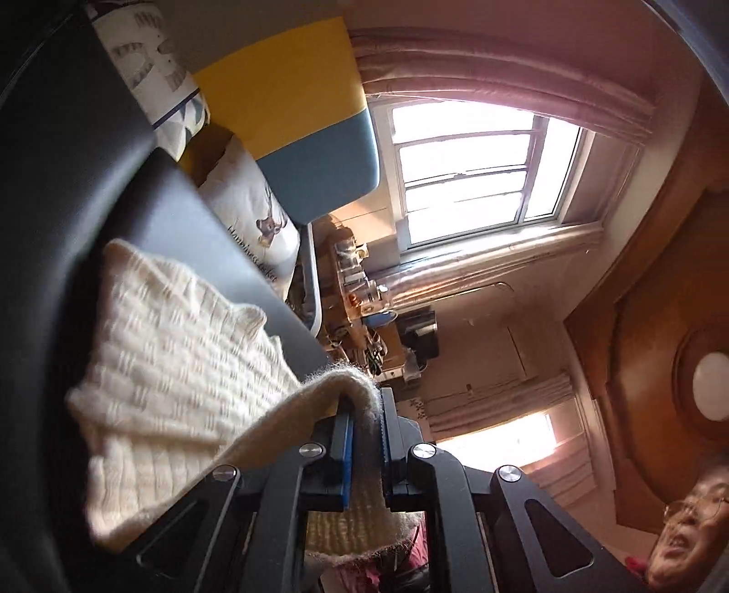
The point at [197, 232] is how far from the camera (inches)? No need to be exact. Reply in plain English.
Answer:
The point at [197, 232] has a depth from the camera of 12 in.
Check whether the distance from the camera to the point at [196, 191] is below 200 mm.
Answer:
No
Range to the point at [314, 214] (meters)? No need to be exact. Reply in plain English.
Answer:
The depth of the point at [314, 214] is 1.07 m.
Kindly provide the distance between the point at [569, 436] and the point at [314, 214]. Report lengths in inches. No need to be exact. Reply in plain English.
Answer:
The Euclidean distance from the point at [569, 436] to the point at [314, 214] measures 141 in.
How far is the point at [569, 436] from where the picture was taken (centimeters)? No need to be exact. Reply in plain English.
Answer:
Looking through the camera, the point at [569, 436] is about 253 cm away.
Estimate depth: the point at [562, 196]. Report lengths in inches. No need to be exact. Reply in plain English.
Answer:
The point at [562, 196] lies at roughly 63 in from the camera.
